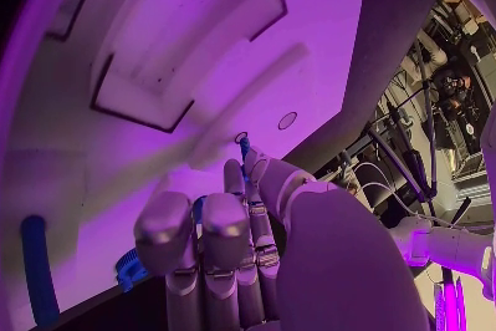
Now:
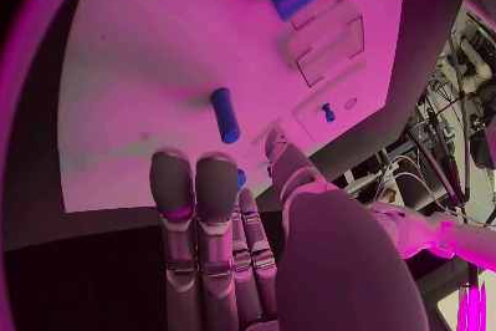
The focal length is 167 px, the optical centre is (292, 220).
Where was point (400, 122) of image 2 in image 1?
[360, 123]
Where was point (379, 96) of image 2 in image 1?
[334, 100]
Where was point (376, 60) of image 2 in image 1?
[325, 45]
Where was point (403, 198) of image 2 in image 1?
[365, 194]
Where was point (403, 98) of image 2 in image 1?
[363, 99]
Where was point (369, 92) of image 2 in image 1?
[318, 98]
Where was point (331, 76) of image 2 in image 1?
[239, 86]
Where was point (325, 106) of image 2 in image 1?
[241, 137]
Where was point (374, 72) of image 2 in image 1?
[324, 67]
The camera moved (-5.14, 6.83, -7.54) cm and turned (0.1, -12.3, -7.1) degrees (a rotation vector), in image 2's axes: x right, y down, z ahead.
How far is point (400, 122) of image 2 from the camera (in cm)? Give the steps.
Match in image 1: (360, 123)
Lens distortion: too large to triangulate
Depth: about 43.0 cm
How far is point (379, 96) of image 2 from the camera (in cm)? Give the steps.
Match in image 1: (334, 100)
Lens distortion: too large to triangulate
Depth: about 24.9 cm
